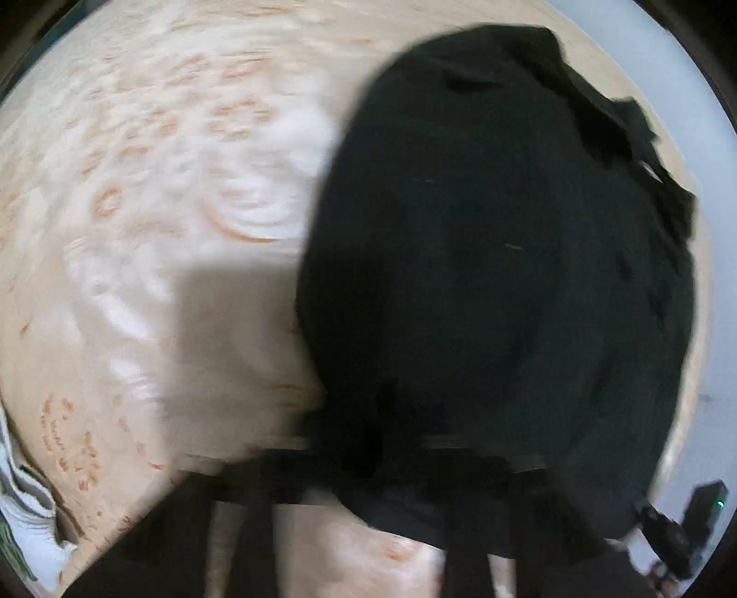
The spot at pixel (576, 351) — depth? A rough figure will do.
179 millimeters.

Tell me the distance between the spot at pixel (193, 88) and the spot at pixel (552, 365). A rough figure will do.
292 millimeters.

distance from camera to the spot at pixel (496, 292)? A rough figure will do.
165 millimeters.

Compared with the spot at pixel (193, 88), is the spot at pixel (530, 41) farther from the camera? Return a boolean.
True

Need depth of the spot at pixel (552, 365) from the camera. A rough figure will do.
173 millimeters.

